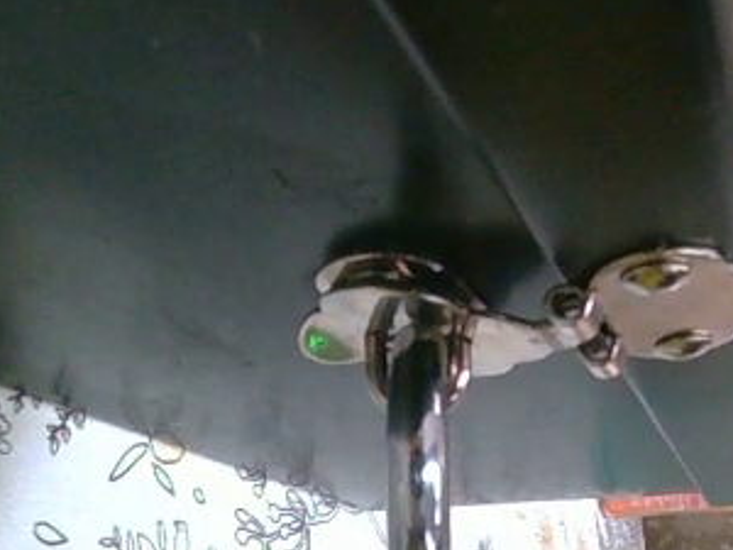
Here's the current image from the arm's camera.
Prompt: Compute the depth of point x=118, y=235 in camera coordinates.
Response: 7.7 cm

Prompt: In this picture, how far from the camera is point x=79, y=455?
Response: 12.3 cm

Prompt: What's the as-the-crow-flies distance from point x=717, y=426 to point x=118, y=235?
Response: 7.2 cm

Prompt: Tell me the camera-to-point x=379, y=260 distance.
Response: 7.5 cm

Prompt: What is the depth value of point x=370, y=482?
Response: 16.7 cm

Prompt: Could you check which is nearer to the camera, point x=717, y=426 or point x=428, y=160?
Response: point x=428, y=160

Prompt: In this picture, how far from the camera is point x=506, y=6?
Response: 4.8 cm

